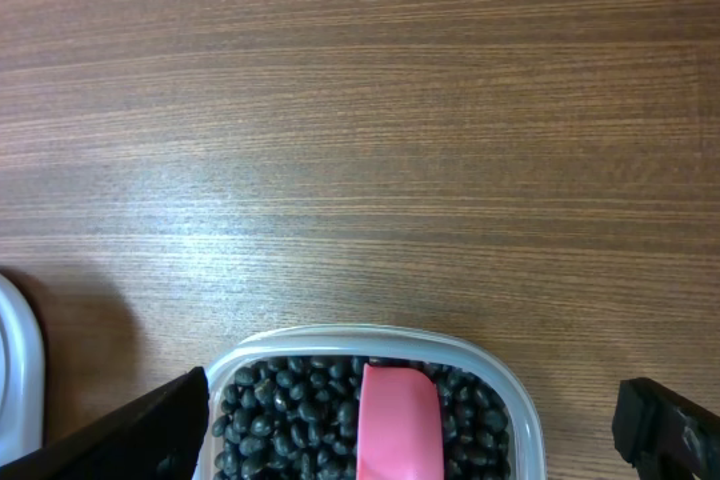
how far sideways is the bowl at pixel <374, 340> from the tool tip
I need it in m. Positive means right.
-0.020

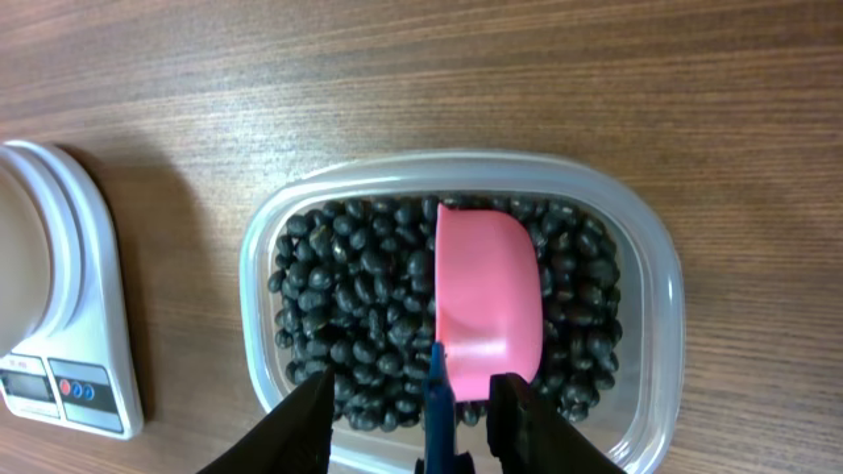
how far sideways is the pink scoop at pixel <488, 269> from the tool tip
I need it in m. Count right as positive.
+0.023

